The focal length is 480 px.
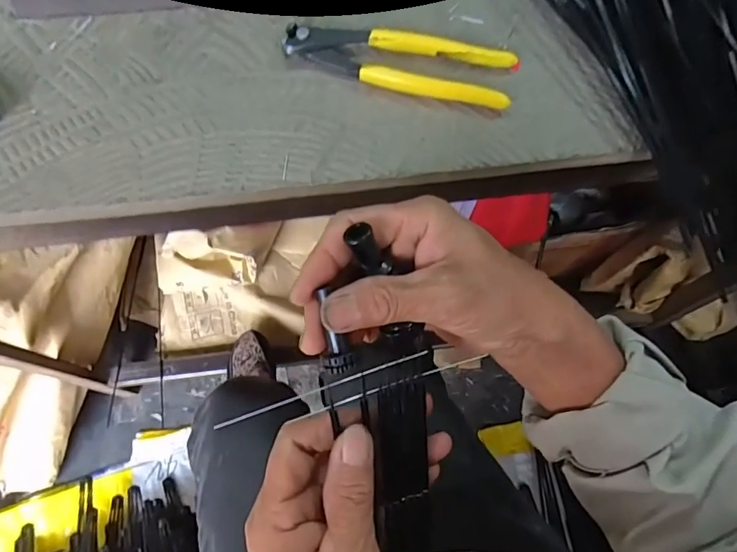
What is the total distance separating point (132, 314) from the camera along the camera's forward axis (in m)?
1.096

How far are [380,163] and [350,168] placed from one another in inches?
0.81

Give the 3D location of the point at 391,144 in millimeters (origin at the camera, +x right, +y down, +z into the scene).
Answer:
(15, -89, 326)

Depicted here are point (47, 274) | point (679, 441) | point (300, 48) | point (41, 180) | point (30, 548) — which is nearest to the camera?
point (679, 441)

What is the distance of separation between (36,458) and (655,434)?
1.082 m

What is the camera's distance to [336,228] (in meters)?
0.212

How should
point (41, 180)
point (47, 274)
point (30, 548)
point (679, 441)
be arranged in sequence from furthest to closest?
point (30, 548), point (47, 274), point (41, 180), point (679, 441)

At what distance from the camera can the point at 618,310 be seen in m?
0.996

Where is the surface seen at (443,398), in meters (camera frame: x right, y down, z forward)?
(0.069, 0.112, 0.437)

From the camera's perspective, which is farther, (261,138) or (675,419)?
(261,138)

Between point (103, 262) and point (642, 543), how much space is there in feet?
2.694

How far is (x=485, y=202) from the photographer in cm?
72.7

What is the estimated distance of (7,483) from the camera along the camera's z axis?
37.45 inches

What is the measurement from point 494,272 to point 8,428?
3.355 ft

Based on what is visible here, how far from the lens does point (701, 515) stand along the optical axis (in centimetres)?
23.8

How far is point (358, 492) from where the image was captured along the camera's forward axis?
201mm

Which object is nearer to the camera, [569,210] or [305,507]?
[305,507]

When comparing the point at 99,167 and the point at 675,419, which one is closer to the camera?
the point at 675,419

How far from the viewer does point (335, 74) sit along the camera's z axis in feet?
1.145

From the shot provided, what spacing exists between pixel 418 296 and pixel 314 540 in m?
0.110

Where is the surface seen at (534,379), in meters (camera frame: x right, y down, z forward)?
(0.086, 0.054, 0.249)

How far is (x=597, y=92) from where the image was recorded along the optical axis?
0.347m

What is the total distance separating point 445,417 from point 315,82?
0.980 ft
